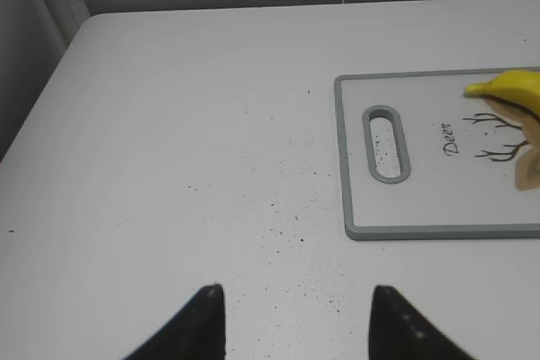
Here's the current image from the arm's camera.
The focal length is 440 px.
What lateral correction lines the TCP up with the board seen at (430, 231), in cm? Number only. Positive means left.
-11.8
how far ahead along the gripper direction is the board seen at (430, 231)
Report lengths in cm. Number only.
25.0
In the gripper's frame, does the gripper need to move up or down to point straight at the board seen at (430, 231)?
down
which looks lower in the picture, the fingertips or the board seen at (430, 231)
the fingertips
